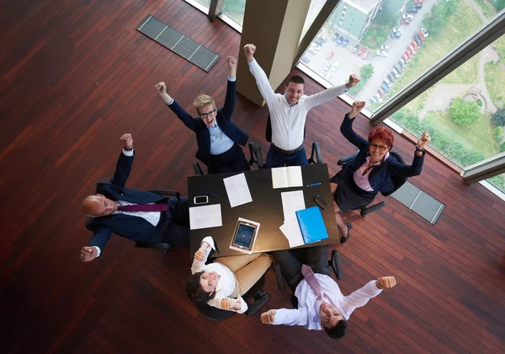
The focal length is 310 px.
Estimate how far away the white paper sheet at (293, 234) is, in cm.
252.7
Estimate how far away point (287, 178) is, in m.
2.682
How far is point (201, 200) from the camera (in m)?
2.631
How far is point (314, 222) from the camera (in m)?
2.551
